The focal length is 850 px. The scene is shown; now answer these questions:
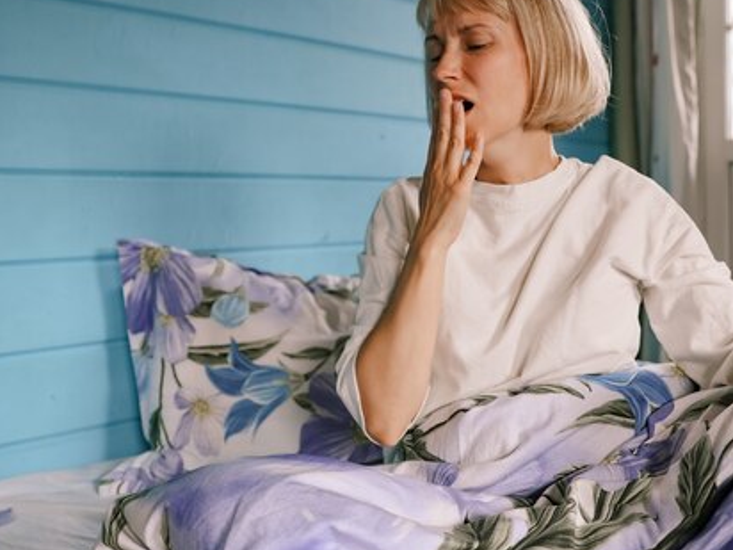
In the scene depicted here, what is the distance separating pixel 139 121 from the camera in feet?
5.07

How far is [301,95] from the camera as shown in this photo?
1802 millimetres

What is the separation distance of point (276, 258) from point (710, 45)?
157 cm

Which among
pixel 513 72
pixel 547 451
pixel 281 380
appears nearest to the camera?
pixel 547 451

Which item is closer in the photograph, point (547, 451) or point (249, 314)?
point (547, 451)

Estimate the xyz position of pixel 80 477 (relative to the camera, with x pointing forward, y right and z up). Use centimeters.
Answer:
(140, -46, -33)

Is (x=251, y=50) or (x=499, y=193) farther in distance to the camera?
(x=251, y=50)

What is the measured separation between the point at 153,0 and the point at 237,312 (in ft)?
1.93

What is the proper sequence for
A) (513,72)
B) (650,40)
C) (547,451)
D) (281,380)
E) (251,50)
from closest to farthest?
(547,451) → (513,72) → (281,380) → (251,50) → (650,40)

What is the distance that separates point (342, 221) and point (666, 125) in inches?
43.3

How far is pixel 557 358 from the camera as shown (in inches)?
44.5

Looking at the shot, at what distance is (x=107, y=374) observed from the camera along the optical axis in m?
1.51

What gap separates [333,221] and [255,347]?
19.5 inches

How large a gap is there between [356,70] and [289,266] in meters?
0.48

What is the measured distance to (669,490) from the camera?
801mm

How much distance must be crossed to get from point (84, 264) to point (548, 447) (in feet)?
2.88

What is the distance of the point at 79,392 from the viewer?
58.1 inches

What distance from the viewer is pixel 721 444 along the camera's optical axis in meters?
0.79

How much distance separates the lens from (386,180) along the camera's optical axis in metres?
2.00

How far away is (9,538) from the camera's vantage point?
1.14m

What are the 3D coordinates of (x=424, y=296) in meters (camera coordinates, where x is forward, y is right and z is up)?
(1.06, 0.07, -0.03)

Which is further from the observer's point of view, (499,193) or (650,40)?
(650,40)

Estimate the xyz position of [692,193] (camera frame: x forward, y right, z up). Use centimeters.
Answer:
(242, 94, 23)
